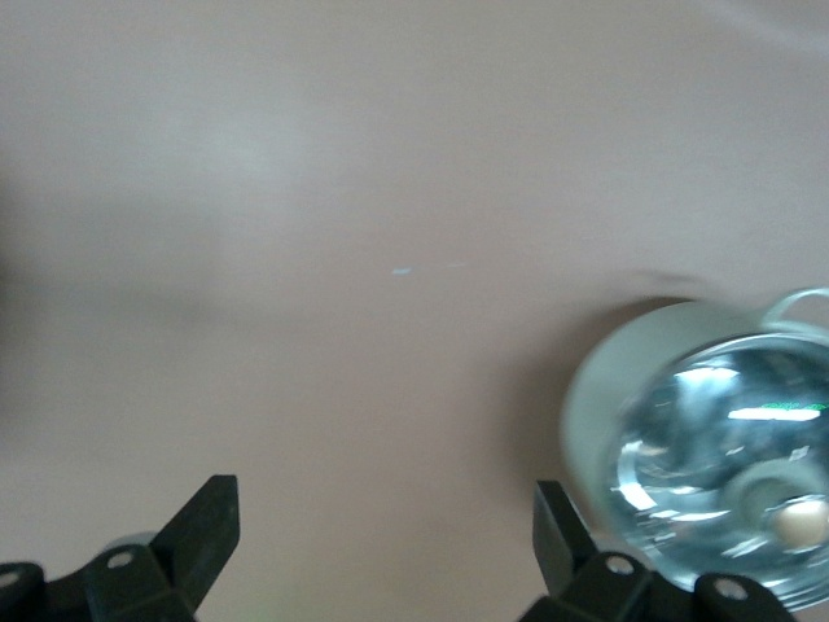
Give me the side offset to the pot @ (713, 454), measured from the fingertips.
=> Right 257 mm.
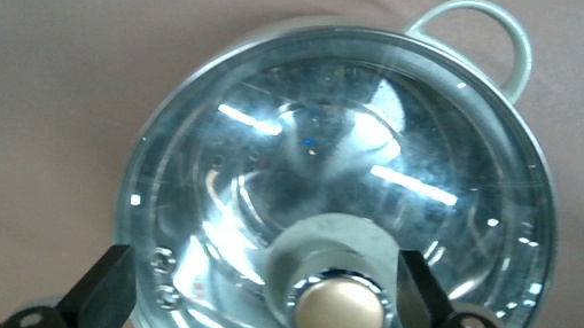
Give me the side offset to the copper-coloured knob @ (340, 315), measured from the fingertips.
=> Right 29 mm.
